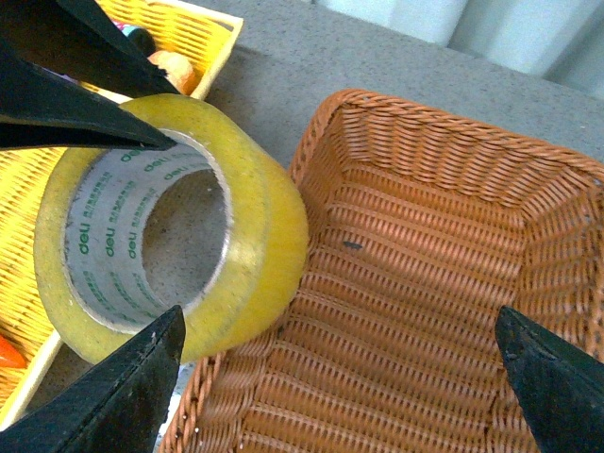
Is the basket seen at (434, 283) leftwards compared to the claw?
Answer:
No.
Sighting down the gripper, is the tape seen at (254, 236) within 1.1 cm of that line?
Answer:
No.
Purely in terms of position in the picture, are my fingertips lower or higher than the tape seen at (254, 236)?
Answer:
Lower.
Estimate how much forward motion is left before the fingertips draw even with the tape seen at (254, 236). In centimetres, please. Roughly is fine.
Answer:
Approx. 4 cm.
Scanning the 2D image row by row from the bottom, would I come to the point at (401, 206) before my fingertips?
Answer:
No.
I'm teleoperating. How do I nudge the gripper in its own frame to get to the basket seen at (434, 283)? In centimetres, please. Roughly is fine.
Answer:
10 cm to the right, 12 cm down, 17 cm forward.
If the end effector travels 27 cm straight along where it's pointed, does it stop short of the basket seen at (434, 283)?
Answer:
No.
